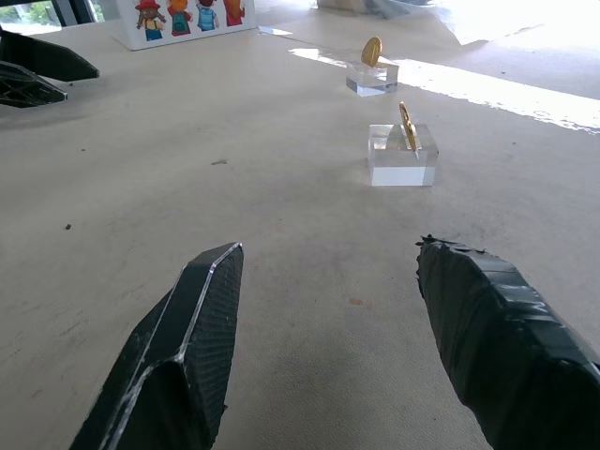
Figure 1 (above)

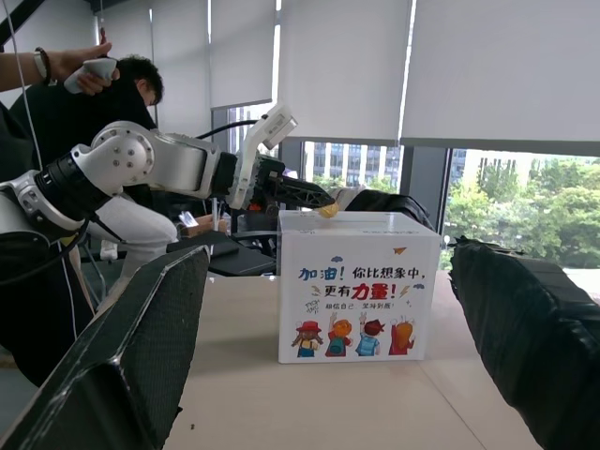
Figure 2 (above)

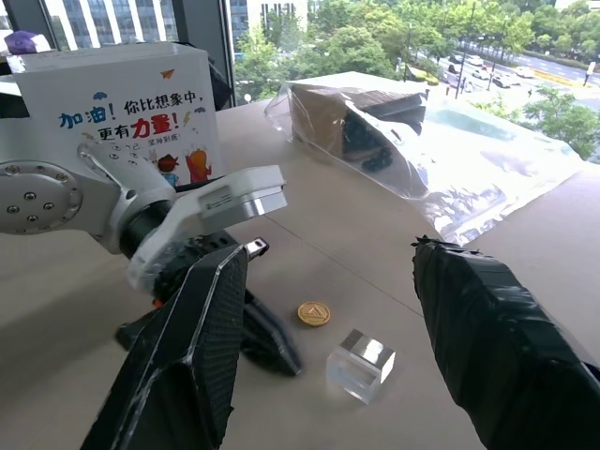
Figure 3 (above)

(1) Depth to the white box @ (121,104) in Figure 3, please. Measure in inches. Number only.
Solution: 13.0
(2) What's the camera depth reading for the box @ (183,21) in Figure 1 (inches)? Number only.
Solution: 16.5
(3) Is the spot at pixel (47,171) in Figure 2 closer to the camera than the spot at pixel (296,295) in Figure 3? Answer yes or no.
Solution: No
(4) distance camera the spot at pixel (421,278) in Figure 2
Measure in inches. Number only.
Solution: 15.1
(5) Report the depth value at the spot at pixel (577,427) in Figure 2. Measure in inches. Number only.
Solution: 2.4
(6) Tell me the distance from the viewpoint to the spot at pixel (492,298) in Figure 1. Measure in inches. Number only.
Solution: 2.7
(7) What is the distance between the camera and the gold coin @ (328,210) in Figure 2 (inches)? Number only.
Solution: 16.5
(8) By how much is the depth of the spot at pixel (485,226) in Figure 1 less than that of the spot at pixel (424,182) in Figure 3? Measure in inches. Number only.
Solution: 8.8
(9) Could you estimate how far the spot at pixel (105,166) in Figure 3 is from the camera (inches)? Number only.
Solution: 9.3
